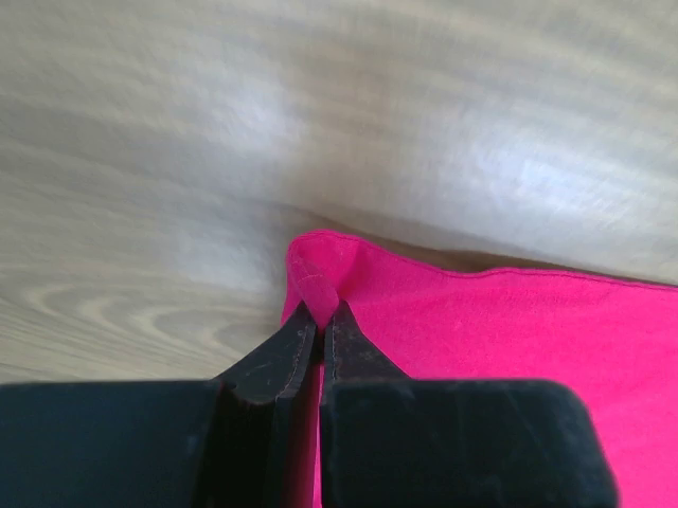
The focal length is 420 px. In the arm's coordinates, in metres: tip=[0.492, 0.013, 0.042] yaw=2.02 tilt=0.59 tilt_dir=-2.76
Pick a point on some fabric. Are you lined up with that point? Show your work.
Fabric: at (599, 336)
Spot straight below the gripper: (325, 286)
Offset right in the image ≈ 0.121 m
Offset up in the image ≈ -0.027 m
Image right, in the arm's axes = (cos(yaw), sin(yaw)) = (cos(2.02), sin(2.02)) = (-0.434, 0.901)
Image up, in the arm's axes = (-sin(yaw), cos(yaw)) = (-0.901, -0.434)
Move = offset right × image right + offset up × image up = 0.121 × (-0.434, 0.901) + (-0.027) × (-0.901, -0.434) = (-0.028, 0.121) m
Goal = tip + move = (0.492, 0.013) + (-0.028, 0.121) = (0.464, 0.134) m
Distance to move = √((-0.028)² + 0.121²) = 0.124 m
Lined up (within 0.02 m)? 0.124 ≥ 0.02, so no
